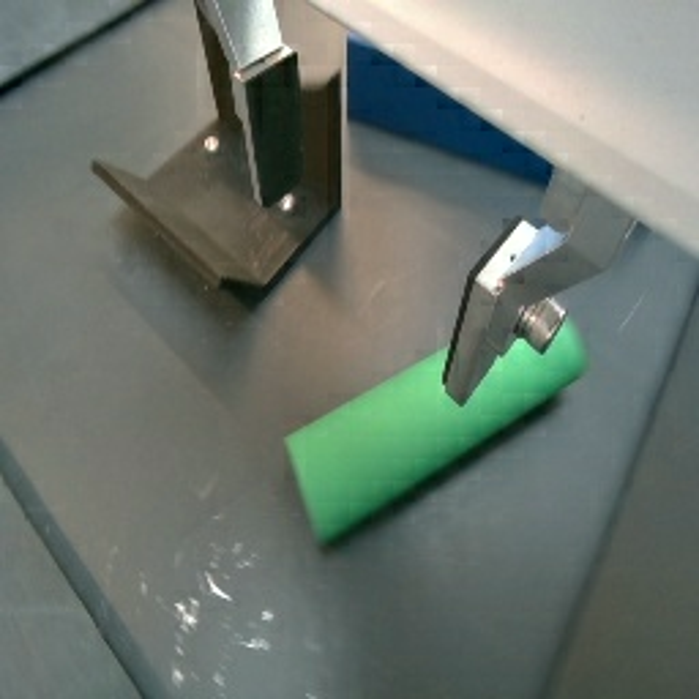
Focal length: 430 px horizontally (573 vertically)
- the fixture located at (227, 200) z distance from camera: 0.293 m
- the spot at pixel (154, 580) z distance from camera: 0.200 m
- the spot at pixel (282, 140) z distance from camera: 0.155 m
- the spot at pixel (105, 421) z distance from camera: 0.234 m
